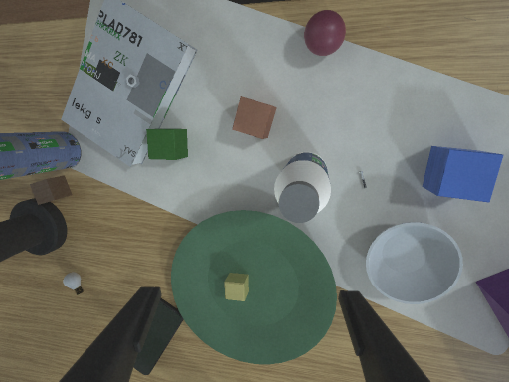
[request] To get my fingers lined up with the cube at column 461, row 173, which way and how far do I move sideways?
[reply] It comes to 8.1 inches right.
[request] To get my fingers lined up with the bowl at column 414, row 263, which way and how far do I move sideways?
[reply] It comes to 7.8 inches right.
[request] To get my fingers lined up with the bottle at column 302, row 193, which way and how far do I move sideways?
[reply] It comes to 1.4 inches right.
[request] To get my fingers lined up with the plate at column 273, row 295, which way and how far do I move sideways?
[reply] It comes to 1.1 inches right.
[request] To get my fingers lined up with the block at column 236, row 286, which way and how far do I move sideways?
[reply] It comes to 0.9 inches left.
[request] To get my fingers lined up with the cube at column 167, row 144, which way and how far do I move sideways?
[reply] It comes to 4.2 inches left.
